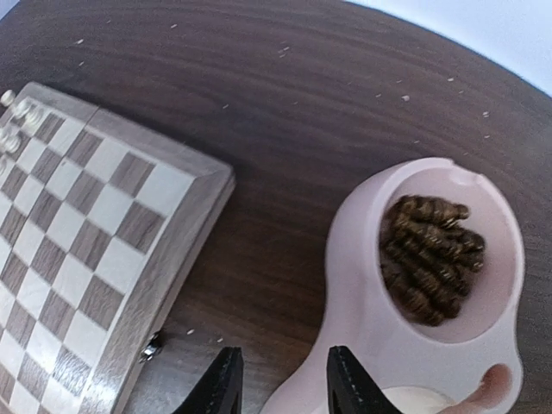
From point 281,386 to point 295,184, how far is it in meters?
0.15

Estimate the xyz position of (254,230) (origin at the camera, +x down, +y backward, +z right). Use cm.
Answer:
(1.9, -21.7, -1.9)

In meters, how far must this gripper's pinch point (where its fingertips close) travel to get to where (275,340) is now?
0.11

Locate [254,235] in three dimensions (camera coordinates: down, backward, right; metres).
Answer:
(0.022, -0.215, -0.019)

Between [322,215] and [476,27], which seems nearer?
[322,215]

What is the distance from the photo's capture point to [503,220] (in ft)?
0.59

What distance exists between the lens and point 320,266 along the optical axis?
0.21m

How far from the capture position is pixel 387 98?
0.27 m

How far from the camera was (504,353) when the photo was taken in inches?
5.61

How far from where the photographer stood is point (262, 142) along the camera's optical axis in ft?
0.79

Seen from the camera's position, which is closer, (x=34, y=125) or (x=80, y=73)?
(x=34, y=125)

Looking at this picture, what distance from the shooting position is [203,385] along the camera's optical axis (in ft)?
0.22

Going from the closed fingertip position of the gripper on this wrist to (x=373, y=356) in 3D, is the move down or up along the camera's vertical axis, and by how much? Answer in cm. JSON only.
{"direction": "down", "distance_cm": 3.0}

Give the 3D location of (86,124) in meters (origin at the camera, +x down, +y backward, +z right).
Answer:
(-0.070, -0.212, -0.170)

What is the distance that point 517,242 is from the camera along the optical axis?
17.0 centimetres

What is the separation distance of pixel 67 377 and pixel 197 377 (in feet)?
0.32

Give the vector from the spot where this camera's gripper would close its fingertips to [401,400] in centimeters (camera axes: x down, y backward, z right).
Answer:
(5.9, -4.1, 6.9)

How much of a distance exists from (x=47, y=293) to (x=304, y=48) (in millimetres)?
333

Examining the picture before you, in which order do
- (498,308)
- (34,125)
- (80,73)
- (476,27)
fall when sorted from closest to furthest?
(498,308) → (34,125) → (80,73) → (476,27)

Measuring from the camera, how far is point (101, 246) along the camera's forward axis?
18.0cm

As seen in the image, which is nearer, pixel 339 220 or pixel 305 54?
pixel 339 220

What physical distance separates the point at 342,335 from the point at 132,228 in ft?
0.51

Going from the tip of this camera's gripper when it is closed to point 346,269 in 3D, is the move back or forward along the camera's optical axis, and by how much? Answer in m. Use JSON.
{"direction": "forward", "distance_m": 0.085}

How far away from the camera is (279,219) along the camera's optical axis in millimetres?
221

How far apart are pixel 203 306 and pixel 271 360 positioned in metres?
0.06

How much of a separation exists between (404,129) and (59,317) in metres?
0.33

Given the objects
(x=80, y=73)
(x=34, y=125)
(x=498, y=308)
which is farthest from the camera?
(x=80, y=73)
